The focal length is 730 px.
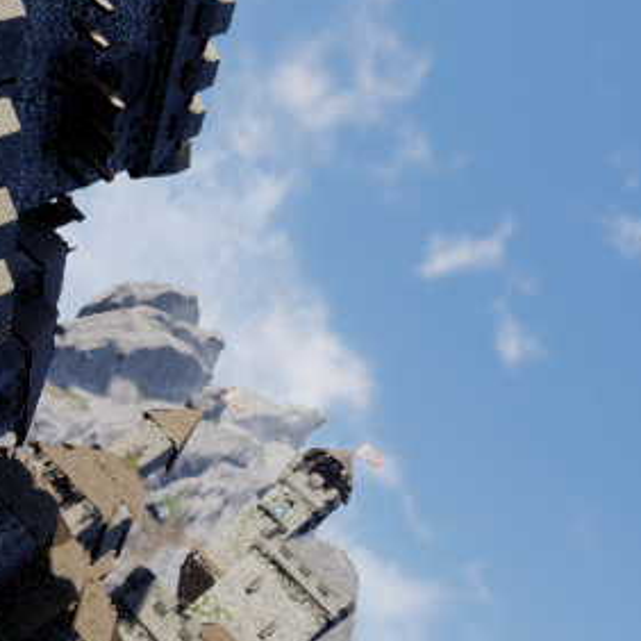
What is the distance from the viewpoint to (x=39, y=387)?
3256 cm

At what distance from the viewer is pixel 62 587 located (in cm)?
3598

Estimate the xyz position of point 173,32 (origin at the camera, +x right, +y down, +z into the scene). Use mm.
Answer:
(-6280, -11277, 32553)

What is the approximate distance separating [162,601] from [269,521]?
56.8ft

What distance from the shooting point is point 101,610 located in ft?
132

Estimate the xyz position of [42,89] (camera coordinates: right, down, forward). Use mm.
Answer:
(-10708, -8365, 28970)

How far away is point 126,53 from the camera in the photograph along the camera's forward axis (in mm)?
31269

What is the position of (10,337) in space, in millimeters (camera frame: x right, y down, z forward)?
(-11199, 712, 25459)

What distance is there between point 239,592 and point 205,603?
11.8 ft

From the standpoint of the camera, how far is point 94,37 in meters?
27.8

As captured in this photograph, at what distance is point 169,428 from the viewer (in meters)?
56.1

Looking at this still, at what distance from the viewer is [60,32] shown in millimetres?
28057

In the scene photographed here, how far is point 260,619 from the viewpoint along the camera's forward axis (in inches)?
2475

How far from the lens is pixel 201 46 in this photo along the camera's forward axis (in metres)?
34.4

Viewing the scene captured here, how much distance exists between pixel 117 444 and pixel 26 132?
29493 mm
